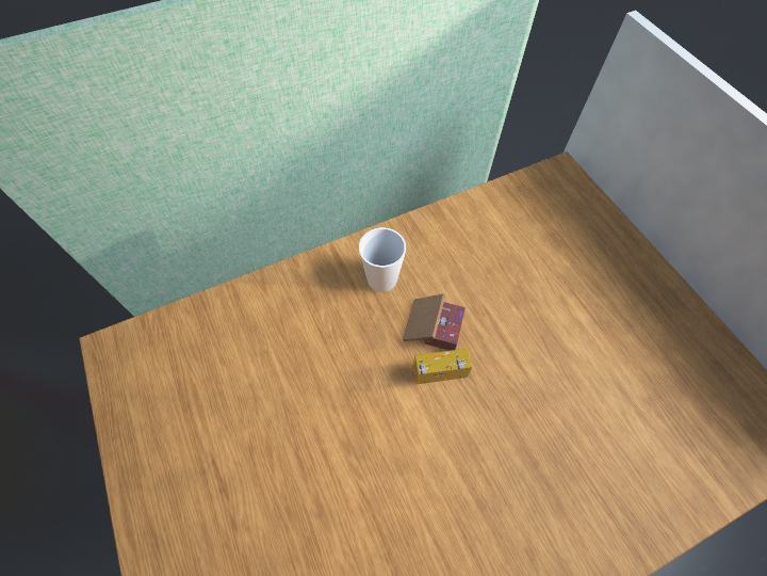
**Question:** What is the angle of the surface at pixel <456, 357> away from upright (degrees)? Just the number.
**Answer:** 90

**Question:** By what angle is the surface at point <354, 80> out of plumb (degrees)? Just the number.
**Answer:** 0

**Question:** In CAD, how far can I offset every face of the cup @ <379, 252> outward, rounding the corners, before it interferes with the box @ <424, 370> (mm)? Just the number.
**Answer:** 155

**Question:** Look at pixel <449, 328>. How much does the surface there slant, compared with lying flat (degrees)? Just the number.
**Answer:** 0

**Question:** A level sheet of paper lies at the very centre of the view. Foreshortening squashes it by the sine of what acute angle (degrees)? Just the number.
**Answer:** 61

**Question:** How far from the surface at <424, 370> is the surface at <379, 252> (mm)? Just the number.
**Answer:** 254

